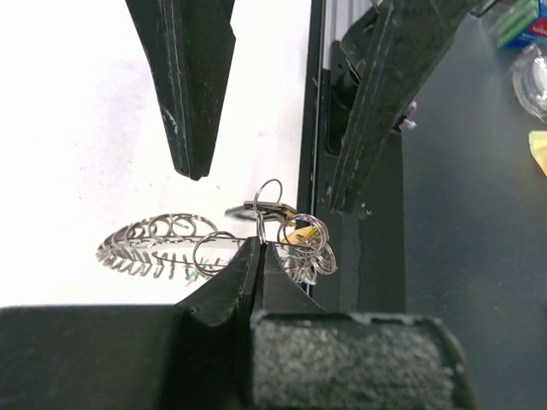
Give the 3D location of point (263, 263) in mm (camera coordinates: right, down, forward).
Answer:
(-3, 18, 113)

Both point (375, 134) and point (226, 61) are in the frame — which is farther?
point (226, 61)

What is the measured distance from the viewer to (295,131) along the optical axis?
1.603 ft

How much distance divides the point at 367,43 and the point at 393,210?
22.8 cm

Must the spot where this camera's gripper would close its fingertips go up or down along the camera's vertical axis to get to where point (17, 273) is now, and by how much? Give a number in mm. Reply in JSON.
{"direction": "down", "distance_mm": 55}

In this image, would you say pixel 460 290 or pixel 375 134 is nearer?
pixel 375 134

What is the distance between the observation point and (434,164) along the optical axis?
525 mm

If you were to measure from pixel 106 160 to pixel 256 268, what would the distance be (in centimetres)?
38.0

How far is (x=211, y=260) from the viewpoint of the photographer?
1.364 feet

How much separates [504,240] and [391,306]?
0.743ft

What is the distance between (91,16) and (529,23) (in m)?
0.70

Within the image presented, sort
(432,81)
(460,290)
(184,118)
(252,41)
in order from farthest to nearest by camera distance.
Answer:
(432,81) > (252,41) > (460,290) > (184,118)

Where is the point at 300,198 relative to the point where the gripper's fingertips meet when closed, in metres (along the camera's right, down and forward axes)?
(0.045, -0.031, 0.315)

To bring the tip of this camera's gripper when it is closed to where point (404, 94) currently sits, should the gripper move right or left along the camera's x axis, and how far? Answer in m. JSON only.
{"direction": "right", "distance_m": 0.039}

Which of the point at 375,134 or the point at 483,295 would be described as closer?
the point at 375,134

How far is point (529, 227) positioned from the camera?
53.2 centimetres

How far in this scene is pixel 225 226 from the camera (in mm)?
431

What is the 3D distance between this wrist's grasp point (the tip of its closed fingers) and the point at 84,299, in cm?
31.7

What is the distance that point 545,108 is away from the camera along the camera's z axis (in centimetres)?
55.6

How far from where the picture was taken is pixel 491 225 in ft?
1.70

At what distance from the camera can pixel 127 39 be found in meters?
0.47

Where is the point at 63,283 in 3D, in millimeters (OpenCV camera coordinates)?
(-234, 84, 374)

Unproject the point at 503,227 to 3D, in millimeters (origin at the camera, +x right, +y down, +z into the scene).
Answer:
(365, 30, 523)

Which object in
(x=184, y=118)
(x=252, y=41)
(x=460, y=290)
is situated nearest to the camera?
(x=184, y=118)

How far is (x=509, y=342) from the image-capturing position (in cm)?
47.5

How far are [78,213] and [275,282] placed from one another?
380 millimetres

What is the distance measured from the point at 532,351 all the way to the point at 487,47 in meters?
0.53
